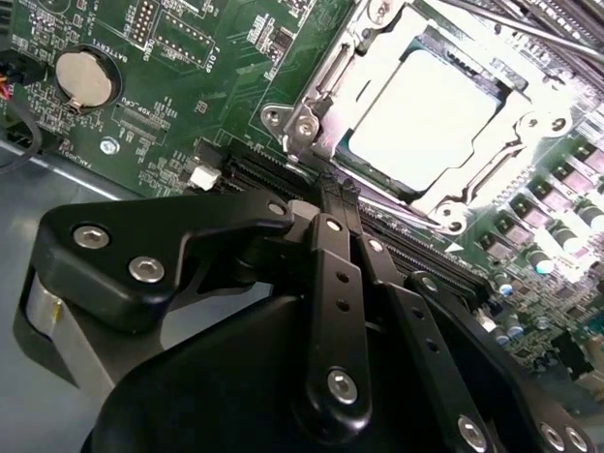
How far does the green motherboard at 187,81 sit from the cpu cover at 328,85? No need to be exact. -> About 53 mm
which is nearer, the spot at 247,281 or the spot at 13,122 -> The spot at 247,281
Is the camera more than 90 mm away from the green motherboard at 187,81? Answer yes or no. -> Yes
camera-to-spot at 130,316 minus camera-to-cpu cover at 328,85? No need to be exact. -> About -68 mm
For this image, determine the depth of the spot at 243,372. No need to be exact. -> About 66 mm
